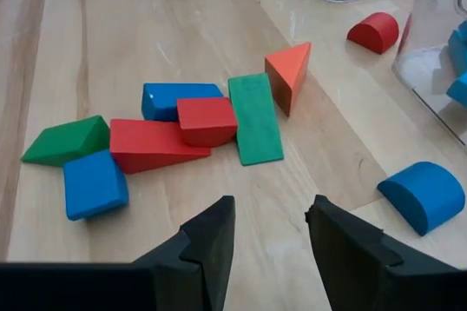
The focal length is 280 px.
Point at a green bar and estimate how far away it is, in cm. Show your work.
Pixel: (259, 138)
Opposite edges: (247, 76), (262, 161)
Apparent span = √((262 - 247)² + (161 - 76)²) = 86 px
True span ≈ 6.4 cm
Depth = focal length · true span / apparent span = 280 · 6.4 / 86 = 20.8 cm
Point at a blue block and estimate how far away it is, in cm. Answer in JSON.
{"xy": [96, 193], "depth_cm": 16.2}
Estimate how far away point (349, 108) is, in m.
0.224
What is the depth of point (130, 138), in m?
0.181
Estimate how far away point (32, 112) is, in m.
0.228
